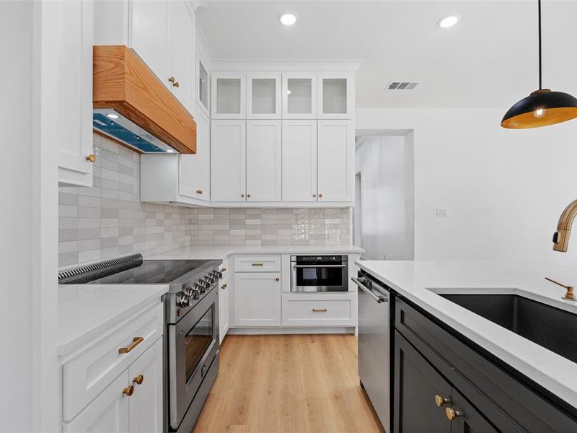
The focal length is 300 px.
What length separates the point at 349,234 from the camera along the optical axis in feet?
11.8

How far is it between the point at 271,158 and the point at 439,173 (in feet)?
8.93

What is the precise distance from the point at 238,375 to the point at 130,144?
5.97 feet

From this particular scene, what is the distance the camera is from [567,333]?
1036 millimetres

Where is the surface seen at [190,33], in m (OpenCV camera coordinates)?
(-0.69, -1.30, 2.11)

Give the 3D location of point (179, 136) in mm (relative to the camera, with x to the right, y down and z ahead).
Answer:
(-671, -496, 1836)

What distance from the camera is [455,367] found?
93cm

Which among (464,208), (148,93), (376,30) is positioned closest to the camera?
(148,93)

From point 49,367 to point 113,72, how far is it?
1021 millimetres

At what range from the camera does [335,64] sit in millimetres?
3119

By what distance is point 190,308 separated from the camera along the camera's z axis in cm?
151

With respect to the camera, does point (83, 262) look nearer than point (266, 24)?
Yes

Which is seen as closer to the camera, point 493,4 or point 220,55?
point 493,4

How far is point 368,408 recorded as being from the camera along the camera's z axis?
1.85 m

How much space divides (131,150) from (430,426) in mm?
2330

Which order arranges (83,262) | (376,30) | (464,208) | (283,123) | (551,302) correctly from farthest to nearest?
1. (464,208)
2. (283,123)
3. (376,30)
4. (83,262)
5. (551,302)

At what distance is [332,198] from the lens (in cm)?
318

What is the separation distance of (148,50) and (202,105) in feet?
4.63

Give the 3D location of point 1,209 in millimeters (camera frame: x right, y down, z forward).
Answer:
(-634, -15, 651)

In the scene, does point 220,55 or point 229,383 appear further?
point 220,55

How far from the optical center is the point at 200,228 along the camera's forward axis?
351cm

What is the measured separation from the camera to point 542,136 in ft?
14.8

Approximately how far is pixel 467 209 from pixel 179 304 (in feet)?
14.5
